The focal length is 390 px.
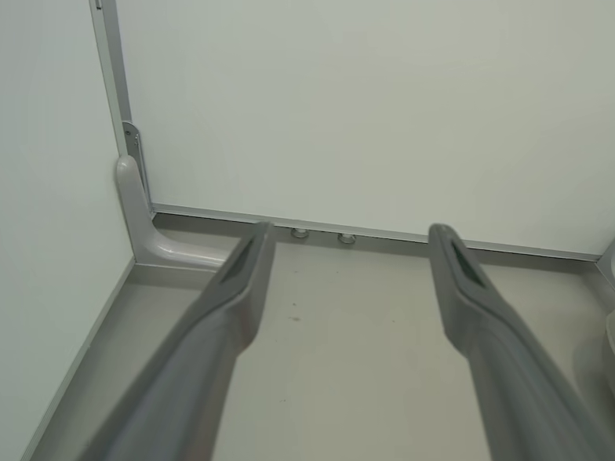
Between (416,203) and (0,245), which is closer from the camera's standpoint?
(0,245)

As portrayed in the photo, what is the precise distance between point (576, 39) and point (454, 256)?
60.4 cm

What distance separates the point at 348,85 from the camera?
55.9 centimetres

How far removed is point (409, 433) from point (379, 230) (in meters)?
0.35

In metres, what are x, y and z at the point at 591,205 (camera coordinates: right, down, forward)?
(0.547, -0.048, 0.685)

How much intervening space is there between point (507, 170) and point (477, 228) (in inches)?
5.36

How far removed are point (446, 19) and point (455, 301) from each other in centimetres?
53.1

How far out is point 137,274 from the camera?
0.70 metres

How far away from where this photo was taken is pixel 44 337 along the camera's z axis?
413 millimetres

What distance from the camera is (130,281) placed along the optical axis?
26.94 inches

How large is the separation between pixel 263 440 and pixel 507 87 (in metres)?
0.61

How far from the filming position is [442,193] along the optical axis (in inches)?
26.75

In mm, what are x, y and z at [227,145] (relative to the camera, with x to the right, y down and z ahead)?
(-128, -140, 633)

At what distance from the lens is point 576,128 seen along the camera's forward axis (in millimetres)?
586

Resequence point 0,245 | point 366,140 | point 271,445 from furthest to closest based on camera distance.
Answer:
point 366,140
point 271,445
point 0,245

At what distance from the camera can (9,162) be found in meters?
0.33

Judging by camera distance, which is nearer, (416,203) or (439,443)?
(439,443)

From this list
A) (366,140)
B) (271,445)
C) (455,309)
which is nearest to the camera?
(455,309)

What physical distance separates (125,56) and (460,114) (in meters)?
0.50

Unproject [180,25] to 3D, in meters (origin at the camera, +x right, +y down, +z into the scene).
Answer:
(-0.171, -0.277, 0.514)

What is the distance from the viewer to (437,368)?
2.033ft

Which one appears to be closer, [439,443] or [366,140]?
[439,443]

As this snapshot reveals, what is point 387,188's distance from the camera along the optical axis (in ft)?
2.23
